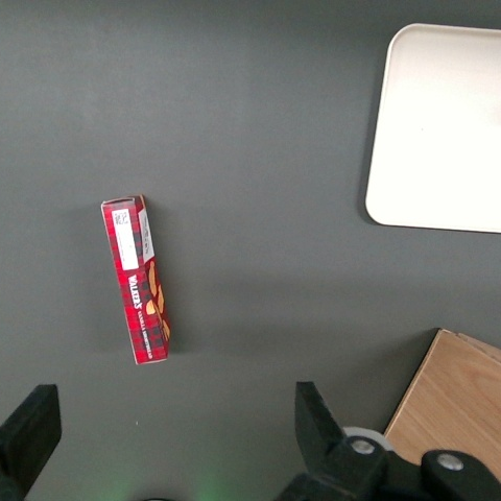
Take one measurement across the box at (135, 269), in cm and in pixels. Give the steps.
Real span: about 21.8 cm
Opposite edges: (122, 198), (154, 361)
Span in the image = sqrt((154 - 122)^2 + (361 - 198)^2) = 166 px
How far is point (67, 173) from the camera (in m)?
0.569
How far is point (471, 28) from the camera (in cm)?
53.5
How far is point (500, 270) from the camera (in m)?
0.609
